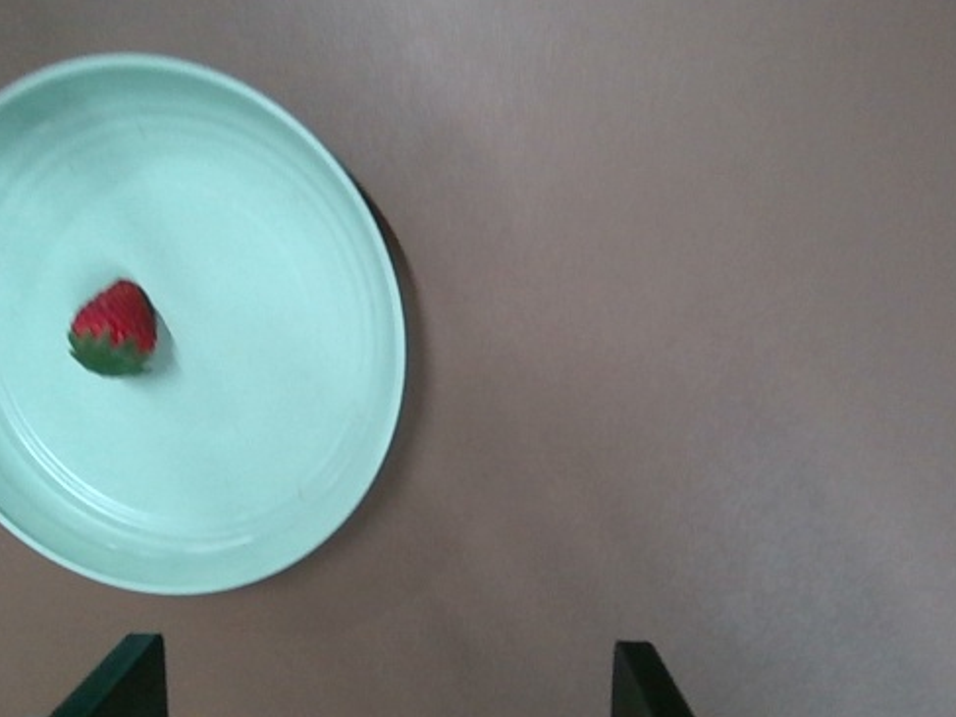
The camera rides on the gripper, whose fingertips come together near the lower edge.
Prompt: Sideways adjustment for the pale mint-green plate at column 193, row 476?
Response: Left: 3.5 in

Prompt: How far is the pale mint-green plate beyond where the jaws currently end, along the gripper axis?
Response: 5.8 in

Prompt: How far from the tips of my gripper is the red strawberry?
Response: 7.1 in

